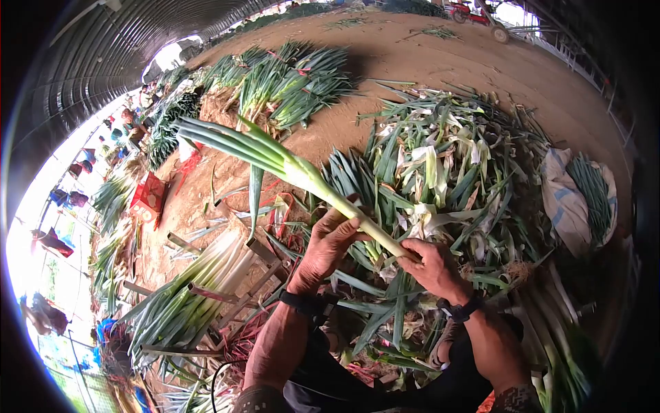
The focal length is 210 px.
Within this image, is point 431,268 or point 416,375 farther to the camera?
point 416,375

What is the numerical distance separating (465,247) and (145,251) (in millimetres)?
2210

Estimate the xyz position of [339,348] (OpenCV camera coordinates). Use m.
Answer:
(0.045, 0.527, 0.648)

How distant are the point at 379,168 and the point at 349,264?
47.7cm

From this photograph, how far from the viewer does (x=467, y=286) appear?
0.27 meters

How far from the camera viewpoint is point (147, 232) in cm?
140.5

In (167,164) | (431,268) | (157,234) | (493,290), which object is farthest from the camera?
(167,164)

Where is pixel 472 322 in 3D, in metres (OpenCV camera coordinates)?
(0.234, 0.188, 0.239)

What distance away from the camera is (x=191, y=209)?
1.36 metres

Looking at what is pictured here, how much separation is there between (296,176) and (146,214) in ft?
6.20

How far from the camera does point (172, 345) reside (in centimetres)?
51.0

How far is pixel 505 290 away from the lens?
0.48 meters

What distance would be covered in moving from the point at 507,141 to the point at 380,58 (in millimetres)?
1835

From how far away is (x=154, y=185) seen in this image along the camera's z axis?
1495 mm

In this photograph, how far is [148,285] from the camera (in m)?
1.08

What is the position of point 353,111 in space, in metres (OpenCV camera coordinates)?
(0.193, -0.680, 1.416)

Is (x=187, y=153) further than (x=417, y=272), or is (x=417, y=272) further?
(x=187, y=153)

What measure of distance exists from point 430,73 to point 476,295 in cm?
209.2

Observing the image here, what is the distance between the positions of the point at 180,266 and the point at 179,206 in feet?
1.82

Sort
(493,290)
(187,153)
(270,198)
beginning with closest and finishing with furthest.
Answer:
(493,290) → (270,198) → (187,153)

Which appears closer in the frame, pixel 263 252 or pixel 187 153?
pixel 263 252

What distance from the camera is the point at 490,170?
0.71 meters

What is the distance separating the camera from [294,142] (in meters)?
1.37
